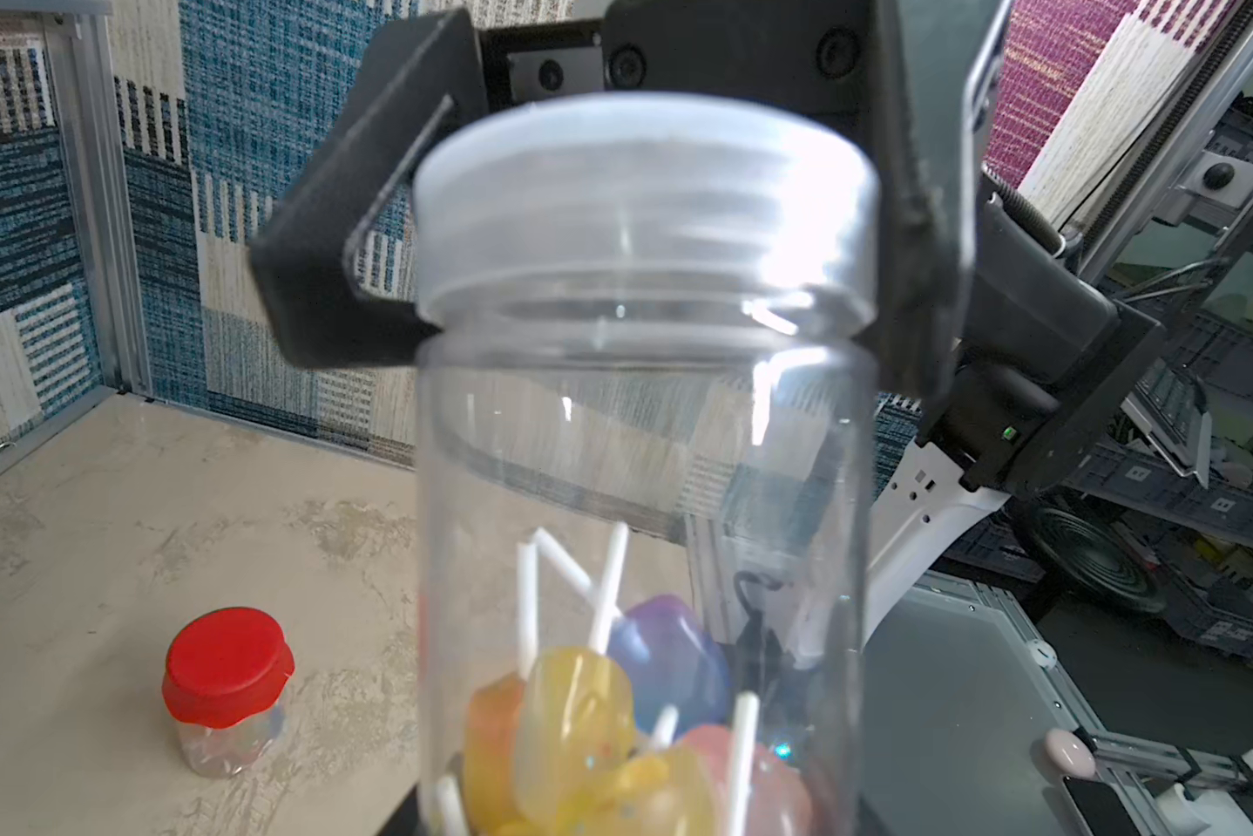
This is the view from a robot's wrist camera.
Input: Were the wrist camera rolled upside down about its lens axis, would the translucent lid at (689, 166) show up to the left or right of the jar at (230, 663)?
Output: left
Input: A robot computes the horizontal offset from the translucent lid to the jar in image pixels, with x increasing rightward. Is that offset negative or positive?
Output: negative
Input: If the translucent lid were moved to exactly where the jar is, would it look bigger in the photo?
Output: no
